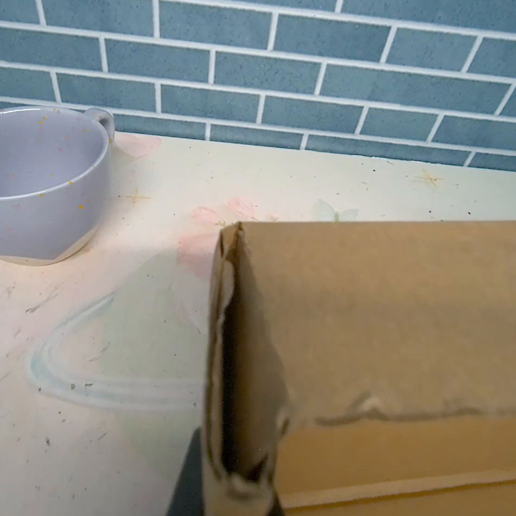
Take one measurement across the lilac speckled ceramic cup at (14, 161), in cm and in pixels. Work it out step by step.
Physical span ~ 12.4 cm
Edge pixels: (12, 261), (16, 107)
Span in pixels = sqrt((16 - 12)**2 + (261 - 107)**2) = 154 px
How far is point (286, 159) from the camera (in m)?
0.420
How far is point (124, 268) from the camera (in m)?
0.278
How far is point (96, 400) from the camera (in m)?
0.210
